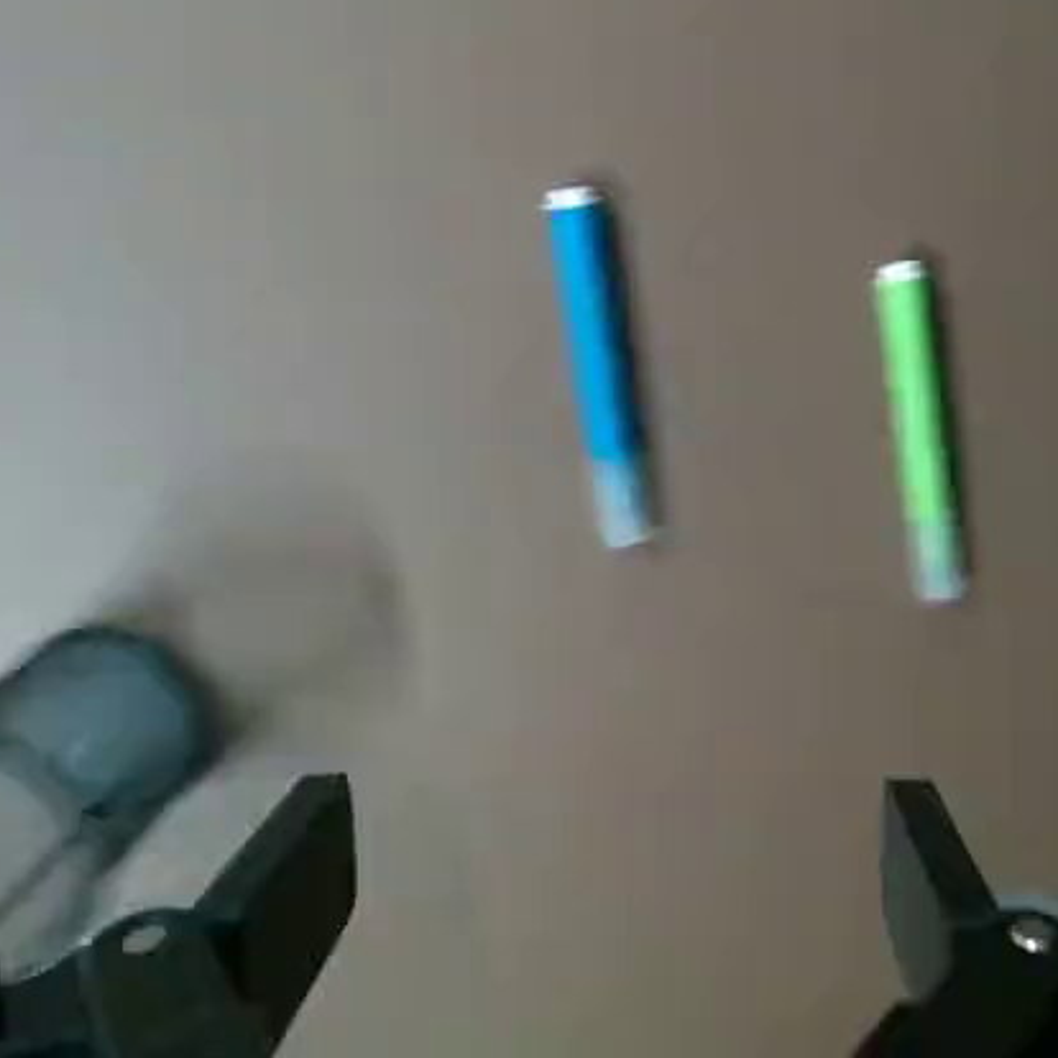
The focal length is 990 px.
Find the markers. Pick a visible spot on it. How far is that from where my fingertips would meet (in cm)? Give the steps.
Where the fingertips would meet: at (623, 795), depth ≈ 15.6 cm
Markers: at (601, 366), depth ≈ 37.0 cm
Ahead = object depth - fingertip depth = 37.0 - 15.6 = 21.4 cm
Right of the fingertips ≈ -2.0 cm
Down from the fingertips ≈ -8.5 cm
Distance = √(ahead² + right² + down²) = √(21.4² + (-2.0)² + (-8.5)²) = 23.1 cm
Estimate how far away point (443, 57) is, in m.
0.35
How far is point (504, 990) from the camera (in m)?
0.43
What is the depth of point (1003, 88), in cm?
36.0
